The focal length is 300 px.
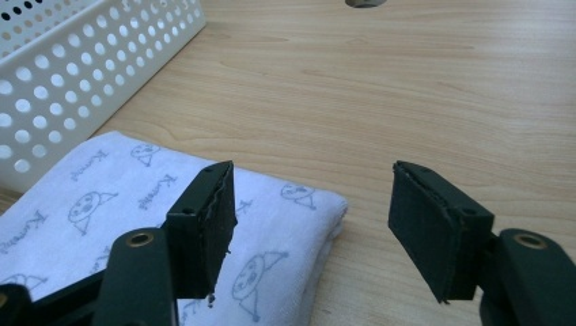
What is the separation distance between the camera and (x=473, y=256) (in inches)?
2.69

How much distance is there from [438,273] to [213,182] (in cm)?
6.4

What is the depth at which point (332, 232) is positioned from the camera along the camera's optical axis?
0.509 feet

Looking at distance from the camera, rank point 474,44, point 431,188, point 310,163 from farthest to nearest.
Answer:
point 474,44, point 310,163, point 431,188

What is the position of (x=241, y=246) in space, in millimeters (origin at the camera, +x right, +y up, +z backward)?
(-22, -39, -139)

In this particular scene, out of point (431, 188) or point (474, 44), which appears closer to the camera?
point (431, 188)

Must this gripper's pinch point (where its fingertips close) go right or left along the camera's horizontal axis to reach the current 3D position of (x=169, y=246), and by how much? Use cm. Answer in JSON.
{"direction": "left", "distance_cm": 3.6}

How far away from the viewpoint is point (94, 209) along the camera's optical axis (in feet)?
0.56

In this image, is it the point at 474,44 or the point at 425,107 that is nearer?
the point at 425,107

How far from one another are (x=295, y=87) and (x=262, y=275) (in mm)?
177

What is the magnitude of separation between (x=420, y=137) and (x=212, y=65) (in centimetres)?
21.2

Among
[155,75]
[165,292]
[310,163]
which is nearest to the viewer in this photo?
[165,292]

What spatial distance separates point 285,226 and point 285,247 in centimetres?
1.2

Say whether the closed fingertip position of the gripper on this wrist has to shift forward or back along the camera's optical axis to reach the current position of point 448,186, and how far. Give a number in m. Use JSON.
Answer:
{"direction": "back", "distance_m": 0.032}

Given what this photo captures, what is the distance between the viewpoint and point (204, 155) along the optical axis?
0.22 m

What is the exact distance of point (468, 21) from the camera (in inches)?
11.32

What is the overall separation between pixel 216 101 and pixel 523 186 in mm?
230

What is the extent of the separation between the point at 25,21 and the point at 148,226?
0.37m

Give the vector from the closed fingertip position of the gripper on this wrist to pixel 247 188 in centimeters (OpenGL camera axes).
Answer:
(-3.1, -0.8, -5.1)

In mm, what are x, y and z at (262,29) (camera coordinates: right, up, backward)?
(-28, 153, -338)

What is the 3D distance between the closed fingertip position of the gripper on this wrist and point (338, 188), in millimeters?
78

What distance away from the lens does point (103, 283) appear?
53 millimetres

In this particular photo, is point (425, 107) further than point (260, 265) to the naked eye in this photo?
Yes

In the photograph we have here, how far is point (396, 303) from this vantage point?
0.457 ft

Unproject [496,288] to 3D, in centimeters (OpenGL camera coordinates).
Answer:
(4.5, -2.7, -6.3)

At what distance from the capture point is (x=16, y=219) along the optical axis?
0.563ft

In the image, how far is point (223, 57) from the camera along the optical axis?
30.9 cm
